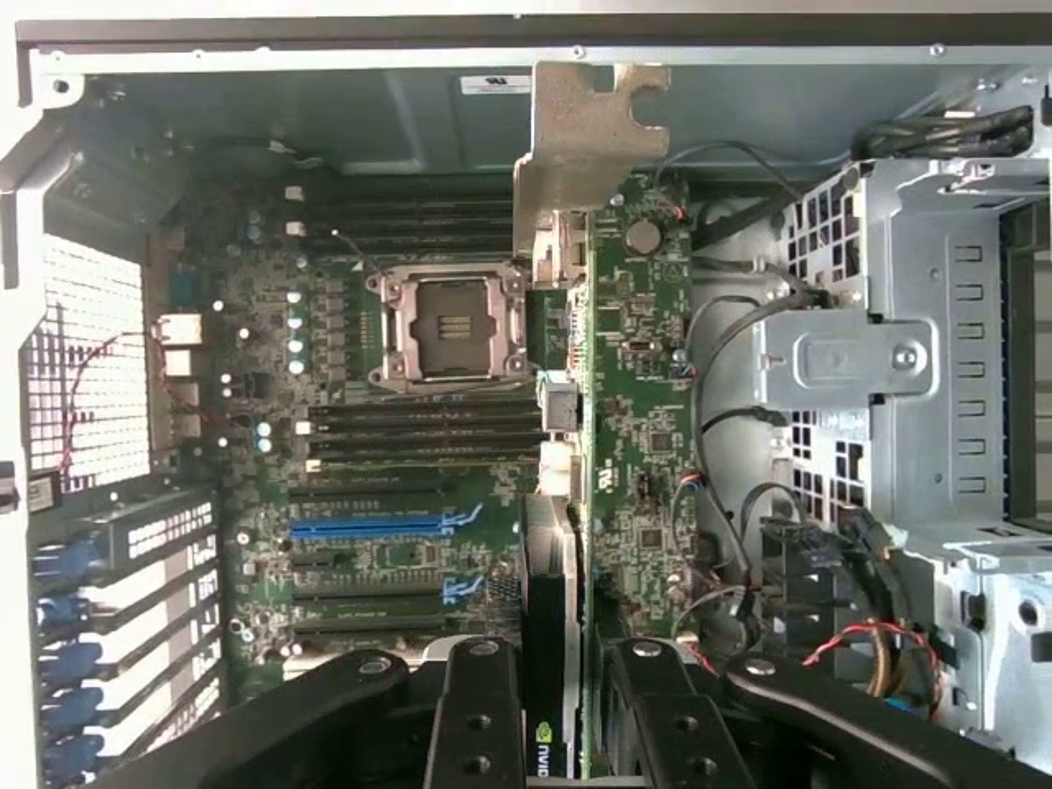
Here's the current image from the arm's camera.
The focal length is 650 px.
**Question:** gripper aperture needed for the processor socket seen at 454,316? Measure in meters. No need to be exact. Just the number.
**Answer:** 0.08

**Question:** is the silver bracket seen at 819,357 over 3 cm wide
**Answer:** Yes

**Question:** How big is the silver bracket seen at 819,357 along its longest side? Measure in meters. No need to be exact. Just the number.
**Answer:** 0.09

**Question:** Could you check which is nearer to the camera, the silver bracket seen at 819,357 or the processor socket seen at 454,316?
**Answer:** silver bracket

